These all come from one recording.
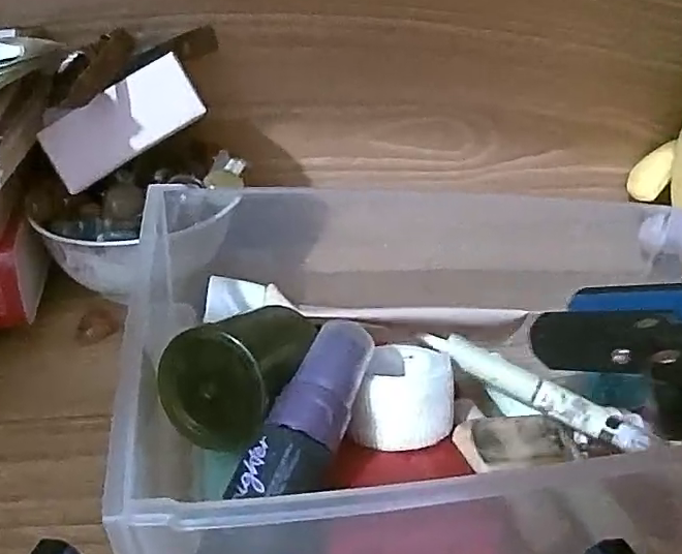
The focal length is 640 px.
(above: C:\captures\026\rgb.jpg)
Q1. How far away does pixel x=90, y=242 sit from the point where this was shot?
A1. 26.2cm

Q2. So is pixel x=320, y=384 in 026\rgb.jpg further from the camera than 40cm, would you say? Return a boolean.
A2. false

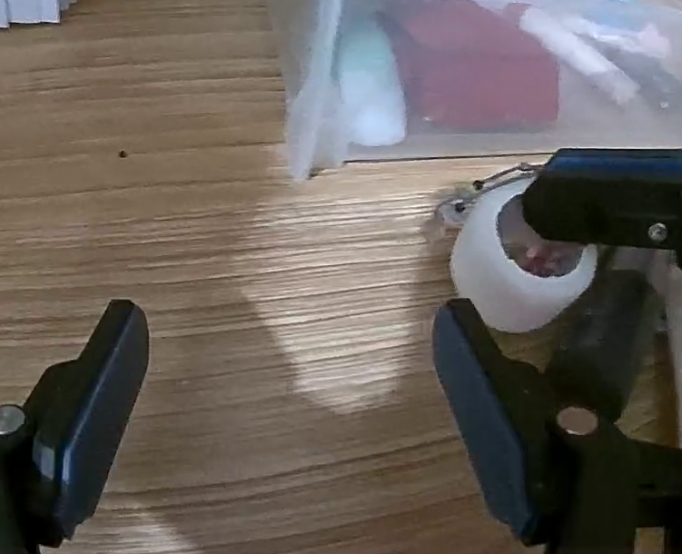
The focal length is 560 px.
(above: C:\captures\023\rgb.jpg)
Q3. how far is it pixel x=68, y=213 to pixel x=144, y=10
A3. 12.2cm

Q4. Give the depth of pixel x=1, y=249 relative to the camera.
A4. 15.2cm

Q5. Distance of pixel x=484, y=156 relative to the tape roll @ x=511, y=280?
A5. 8.4cm

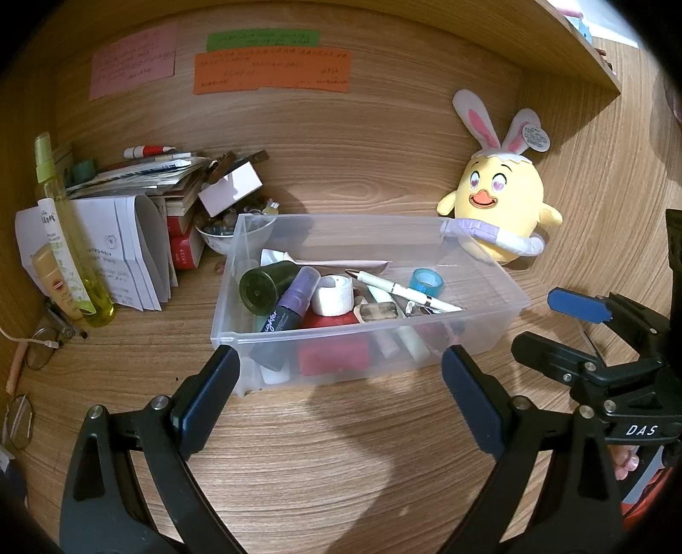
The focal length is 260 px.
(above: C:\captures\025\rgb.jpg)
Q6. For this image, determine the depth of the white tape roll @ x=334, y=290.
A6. 22.4cm

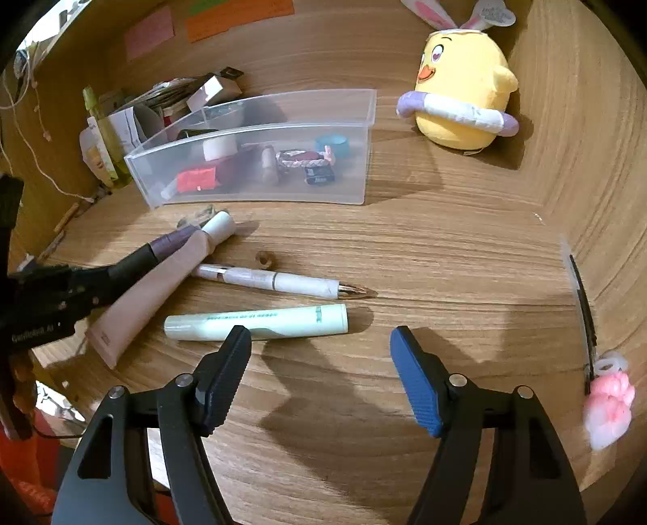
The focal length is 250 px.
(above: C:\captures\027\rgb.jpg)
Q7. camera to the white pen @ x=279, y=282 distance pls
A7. 14.6cm

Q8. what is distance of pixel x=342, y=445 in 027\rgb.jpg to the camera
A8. 9.2cm

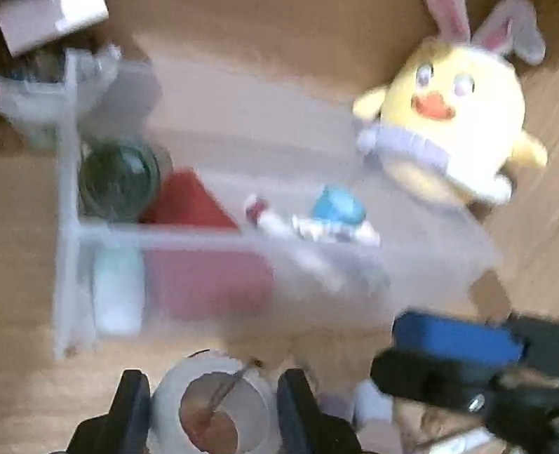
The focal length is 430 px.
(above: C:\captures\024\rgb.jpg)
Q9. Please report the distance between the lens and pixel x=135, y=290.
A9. 15.7cm

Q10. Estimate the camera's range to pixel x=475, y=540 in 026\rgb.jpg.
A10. 15.0cm

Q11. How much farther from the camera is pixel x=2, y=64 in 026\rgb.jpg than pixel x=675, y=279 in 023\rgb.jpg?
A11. 4.1cm

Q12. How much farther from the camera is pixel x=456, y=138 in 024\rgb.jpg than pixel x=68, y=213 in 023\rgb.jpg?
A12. 21.4cm

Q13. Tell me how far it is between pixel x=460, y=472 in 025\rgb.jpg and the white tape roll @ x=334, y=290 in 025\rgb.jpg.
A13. 18.6cm

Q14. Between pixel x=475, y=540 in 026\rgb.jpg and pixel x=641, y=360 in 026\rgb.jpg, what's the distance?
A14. 6.2cm

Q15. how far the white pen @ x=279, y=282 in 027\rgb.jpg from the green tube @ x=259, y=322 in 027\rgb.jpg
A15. 3.1cm

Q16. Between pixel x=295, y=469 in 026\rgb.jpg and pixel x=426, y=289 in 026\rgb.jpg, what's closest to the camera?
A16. pixel x=295, y=469 in 026\rgb.jpg

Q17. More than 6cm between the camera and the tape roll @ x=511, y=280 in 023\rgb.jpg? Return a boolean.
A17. true

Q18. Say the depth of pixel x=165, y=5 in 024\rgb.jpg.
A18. 33.0cm

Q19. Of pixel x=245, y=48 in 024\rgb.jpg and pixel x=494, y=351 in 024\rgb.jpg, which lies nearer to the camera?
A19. pixel x=494, y=351 in 024\rgb.jpg

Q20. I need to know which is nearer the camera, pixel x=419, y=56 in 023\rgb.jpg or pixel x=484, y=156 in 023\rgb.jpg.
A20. pixel x=419, y=56 in 023\rgb.jpg

